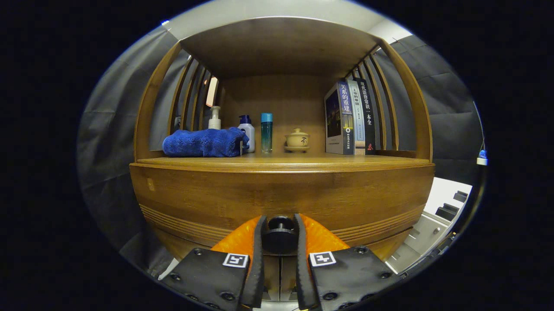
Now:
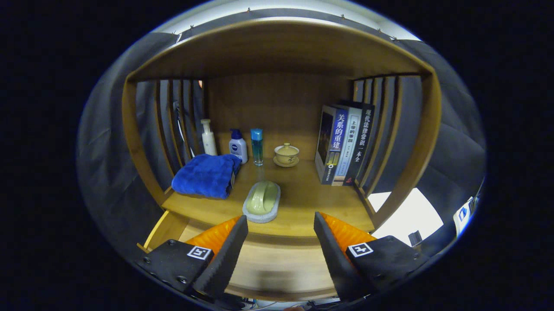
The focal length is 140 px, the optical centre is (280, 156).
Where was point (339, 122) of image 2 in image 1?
[343, 89]
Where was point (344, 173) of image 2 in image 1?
[363, 138]
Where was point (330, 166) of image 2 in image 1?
[347, 129]
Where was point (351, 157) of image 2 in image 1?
[363, 119]
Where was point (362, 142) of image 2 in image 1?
[367, 106]
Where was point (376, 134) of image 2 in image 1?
[375, 97]
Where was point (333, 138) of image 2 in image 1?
[342, 103]
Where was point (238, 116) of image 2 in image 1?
[247, 110]
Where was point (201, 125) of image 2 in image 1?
[209, 112]
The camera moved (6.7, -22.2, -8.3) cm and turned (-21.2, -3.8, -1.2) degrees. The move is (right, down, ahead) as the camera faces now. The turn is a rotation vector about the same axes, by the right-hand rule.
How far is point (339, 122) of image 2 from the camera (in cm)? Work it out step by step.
In image 1: (343, 89)
Lens distortion: too large to triangulate
Estimated depth ≈ 28.6 cm
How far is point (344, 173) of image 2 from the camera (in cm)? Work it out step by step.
In image 1: (363, 138)
Lens distortion: too large to triangulate
Estimated depth ≈ 34.8 cm
